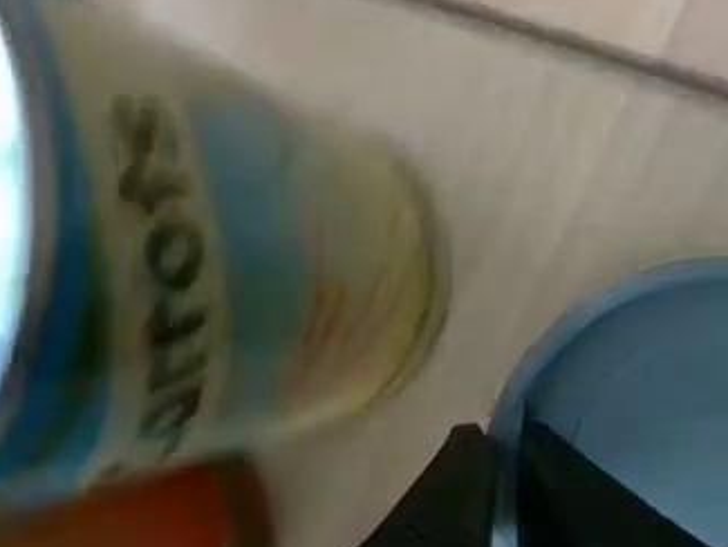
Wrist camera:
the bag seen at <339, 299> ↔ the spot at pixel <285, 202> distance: No bag in this image
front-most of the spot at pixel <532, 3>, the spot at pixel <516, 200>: The spot at pixel <516, 200>
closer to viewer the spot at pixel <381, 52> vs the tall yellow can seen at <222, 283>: The tall yellow can seen at <222, 283>
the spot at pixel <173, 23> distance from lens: 19.7 cm
